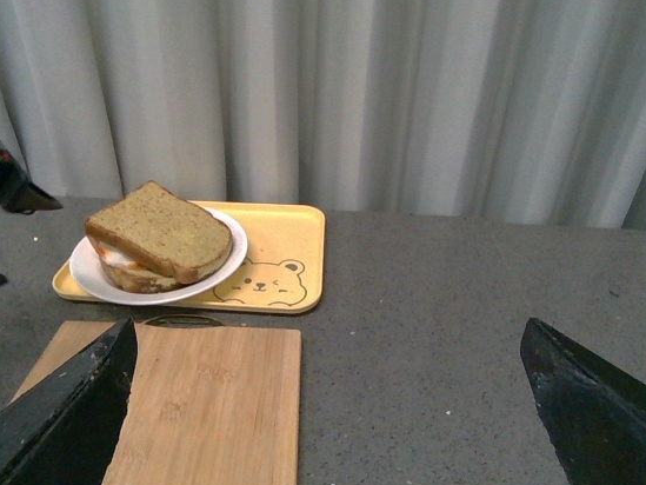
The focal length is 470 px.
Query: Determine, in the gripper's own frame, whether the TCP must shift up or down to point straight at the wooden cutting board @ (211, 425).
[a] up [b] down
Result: b
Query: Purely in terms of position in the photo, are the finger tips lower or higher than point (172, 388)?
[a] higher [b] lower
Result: a
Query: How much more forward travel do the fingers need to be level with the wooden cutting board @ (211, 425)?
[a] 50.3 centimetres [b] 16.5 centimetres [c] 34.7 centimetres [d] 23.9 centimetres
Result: b
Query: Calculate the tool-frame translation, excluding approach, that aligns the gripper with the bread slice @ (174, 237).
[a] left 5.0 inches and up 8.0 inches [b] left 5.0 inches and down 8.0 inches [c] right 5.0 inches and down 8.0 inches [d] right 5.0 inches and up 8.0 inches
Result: b
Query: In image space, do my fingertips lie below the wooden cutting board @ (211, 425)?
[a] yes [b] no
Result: b
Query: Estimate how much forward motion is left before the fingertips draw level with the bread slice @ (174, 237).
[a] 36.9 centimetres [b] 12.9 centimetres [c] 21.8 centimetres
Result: a
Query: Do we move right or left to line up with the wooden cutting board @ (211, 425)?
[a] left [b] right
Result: a
